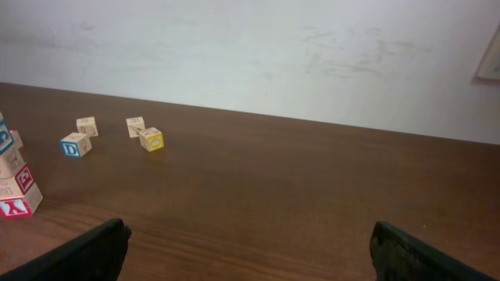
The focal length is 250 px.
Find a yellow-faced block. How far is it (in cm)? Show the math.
Pixel: (150, 135)
Opposite edges: (148, 128), (154, 149)
Apparent size = sqrt((154 - 148)^2 + (149 - 128)^2) = 22 px
Physical size: about 4.0 cm
Depth = focal length * physical size / apparent size = 250 * 4.0 / 22 = 45.5 cm
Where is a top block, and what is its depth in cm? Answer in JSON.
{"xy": [86, 123], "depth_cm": 47.5}
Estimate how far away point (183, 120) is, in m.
0.58
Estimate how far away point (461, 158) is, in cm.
49.6
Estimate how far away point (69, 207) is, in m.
0.33
